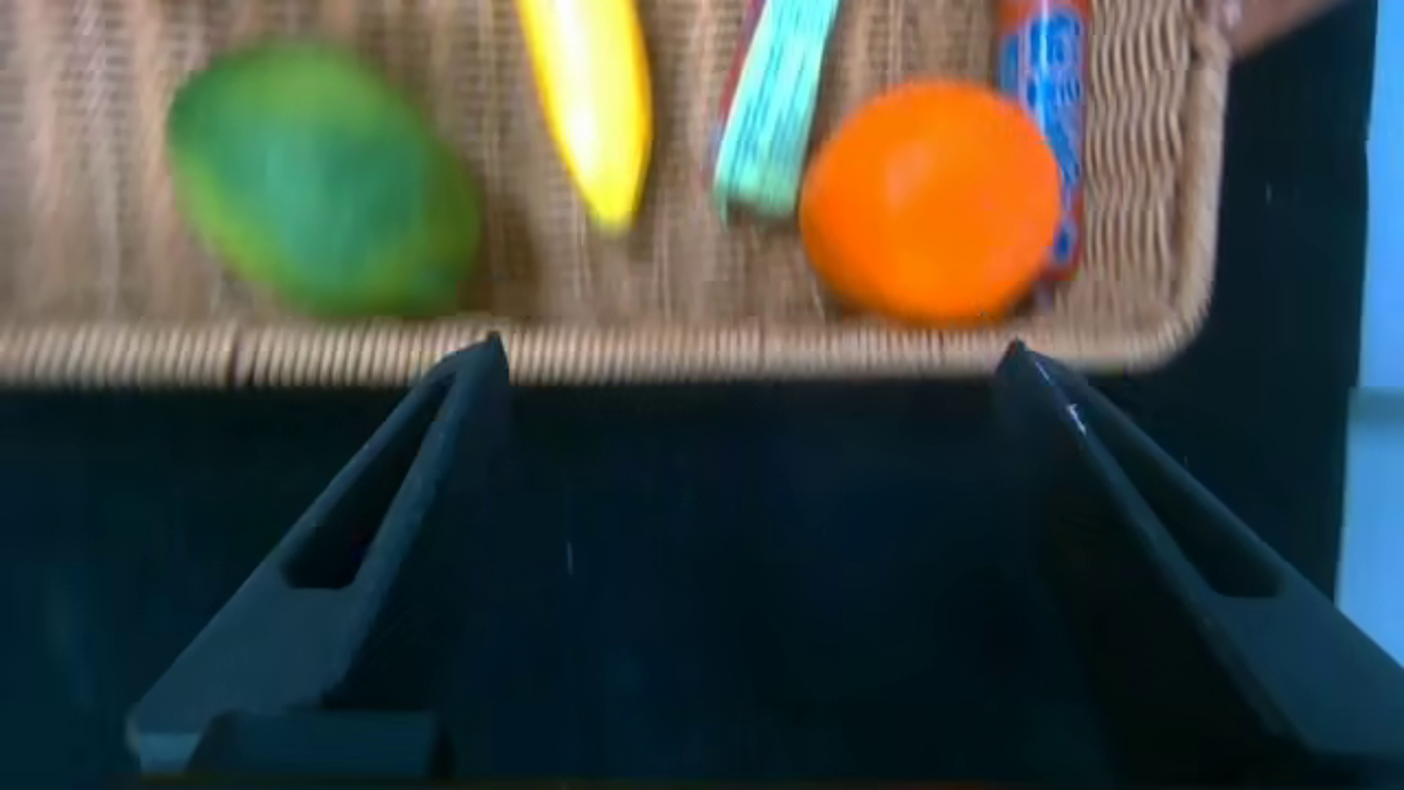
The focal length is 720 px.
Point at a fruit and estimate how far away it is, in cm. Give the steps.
Position in the image: (323, 189)
Edges: (241, 273), (412, 103)
Span in the image = sqrt((412 - 241)**2 + (273 - 103)**2) = 241 px
True span ~ 6.2 cm
Depth = focal length * true span / span in the image = 720 * 6.2 / 241 = 18.5 cm
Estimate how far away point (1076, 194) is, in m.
0.237
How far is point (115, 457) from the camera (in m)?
0.226
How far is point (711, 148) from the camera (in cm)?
24.4
